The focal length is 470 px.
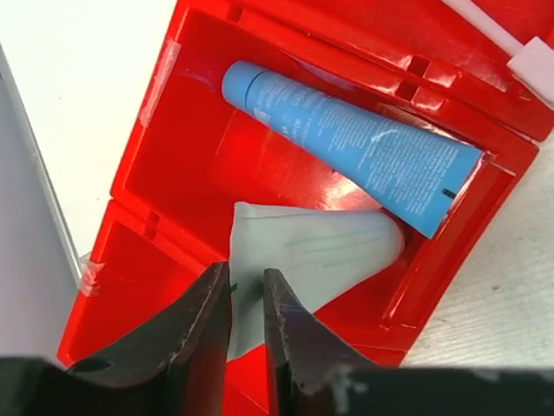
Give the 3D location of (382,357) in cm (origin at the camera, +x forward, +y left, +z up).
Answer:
(24.2, -5.4, -7.7)

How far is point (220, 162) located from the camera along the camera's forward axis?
314mm

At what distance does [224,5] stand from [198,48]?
0.035 m

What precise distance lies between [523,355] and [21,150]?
1.464 feet

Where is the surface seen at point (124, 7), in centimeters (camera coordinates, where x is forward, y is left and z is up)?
(34.2, 11.1, 14.5)

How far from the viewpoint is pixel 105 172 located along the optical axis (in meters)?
0.366

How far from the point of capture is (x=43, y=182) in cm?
41.6

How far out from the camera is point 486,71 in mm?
243

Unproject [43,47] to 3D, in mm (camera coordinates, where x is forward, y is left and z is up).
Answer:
(381, 190, 131)

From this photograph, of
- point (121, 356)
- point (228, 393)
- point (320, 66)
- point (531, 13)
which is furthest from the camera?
point (228, 393)

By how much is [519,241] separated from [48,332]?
37.4 cm

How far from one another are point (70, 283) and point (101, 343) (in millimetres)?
149

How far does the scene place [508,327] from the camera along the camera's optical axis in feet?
0.832

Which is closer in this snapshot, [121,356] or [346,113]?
[121,356]

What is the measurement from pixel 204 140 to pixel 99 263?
0.099 metres

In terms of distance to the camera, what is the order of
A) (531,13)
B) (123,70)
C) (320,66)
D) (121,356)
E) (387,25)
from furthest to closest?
1. (123,70)
2. (387,25)
3. (531,13)
4. (320,66)
5. (121,356)

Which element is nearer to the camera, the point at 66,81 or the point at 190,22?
the point at 190,22

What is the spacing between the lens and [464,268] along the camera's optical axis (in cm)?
26.1

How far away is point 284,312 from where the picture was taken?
0.102 meters

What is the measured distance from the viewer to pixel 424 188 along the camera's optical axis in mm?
223

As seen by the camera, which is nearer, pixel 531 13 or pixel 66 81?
pixel 531 13

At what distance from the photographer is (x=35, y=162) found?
0.423 metres
